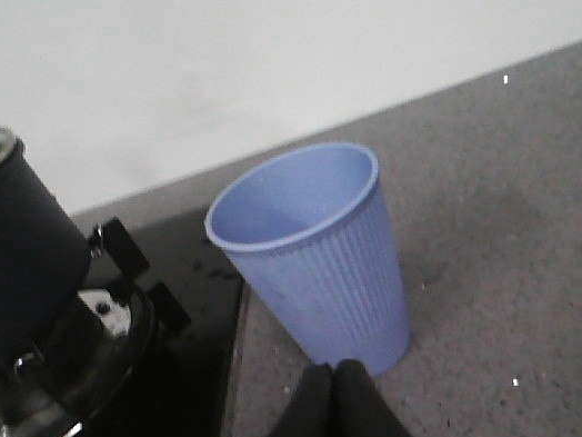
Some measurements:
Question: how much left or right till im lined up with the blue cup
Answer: Left: 0.3 inches.

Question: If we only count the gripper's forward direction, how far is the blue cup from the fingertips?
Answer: 4.3 inches.

